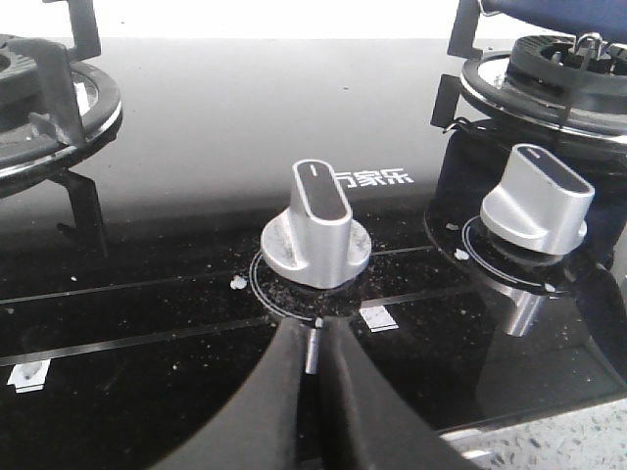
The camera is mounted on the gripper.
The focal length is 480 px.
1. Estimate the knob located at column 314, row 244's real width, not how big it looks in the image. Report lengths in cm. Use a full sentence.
Width-wise, the knob located at column 314, row 244 comes in at 3.7 cm.
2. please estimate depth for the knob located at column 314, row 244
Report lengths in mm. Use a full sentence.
From the viewpoint of this photo, the knob located at column 314, row 244 is 167 mm away.
